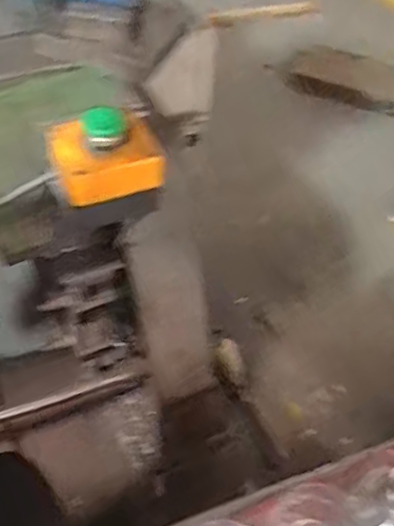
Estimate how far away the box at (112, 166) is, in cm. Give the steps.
Opposite edges: (51, 169), (159, 142)
Real size ≈ 9.4 cm
Size in pixels = √((159 − 51)² + (169 − 142)²) = 111 px
Focal length ≈ 620 px
Distance = focal length × real size ÷ size in pixels = 620 × 9.4 ÷ 111 = 52.5 cm
